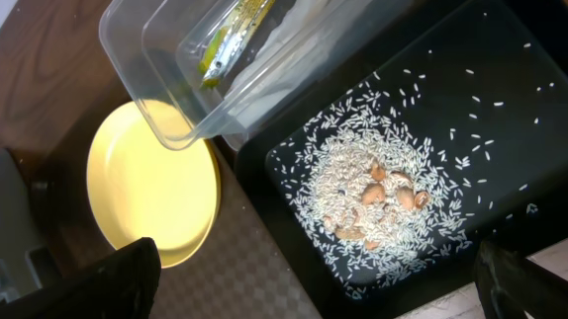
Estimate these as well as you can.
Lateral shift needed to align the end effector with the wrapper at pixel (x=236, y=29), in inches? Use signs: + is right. -2.7
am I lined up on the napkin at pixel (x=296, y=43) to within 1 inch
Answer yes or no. no
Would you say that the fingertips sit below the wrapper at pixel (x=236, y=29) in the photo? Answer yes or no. yes
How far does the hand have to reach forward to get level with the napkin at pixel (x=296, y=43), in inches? 6.4
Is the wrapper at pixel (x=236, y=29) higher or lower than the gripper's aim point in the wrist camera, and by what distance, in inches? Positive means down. -2.0
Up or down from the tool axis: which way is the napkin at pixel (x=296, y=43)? up
